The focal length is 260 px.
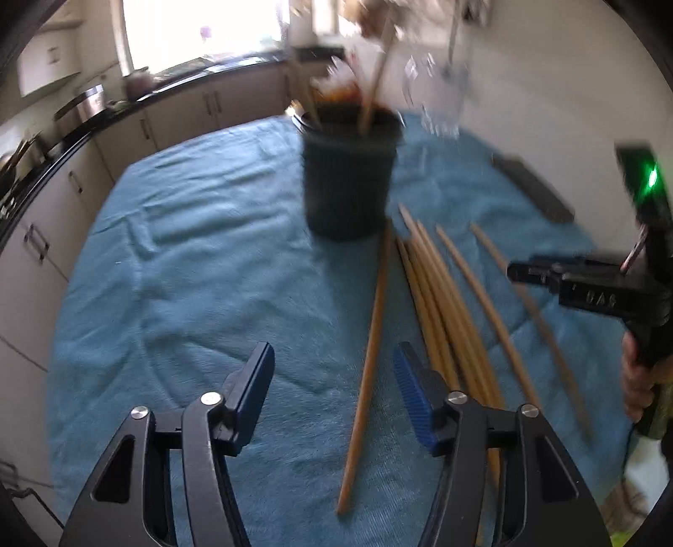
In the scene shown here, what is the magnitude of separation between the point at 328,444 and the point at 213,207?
251mm

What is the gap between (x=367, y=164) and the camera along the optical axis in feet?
0.526

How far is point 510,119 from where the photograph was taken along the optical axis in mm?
399

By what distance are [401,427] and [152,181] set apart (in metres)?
0.436

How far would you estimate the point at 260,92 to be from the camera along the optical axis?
3.383 ft

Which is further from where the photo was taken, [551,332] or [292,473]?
[551,332]

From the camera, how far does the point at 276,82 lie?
3.316 feet

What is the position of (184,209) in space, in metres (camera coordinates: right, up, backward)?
(-0.172, 0.081, -0.254)

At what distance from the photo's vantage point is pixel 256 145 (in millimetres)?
349

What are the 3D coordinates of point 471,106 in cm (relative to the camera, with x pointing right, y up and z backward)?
(35.4, 45.0, -48.9)

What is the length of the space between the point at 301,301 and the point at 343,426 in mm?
91

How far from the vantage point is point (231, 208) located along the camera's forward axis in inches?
9.89

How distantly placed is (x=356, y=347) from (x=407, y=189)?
0.194 metres

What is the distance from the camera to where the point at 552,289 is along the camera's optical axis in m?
0.135

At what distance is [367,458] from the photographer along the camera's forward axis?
121mm

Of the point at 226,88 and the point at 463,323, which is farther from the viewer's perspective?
the point at 226,88

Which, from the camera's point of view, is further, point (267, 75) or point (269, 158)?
point (267, 75)

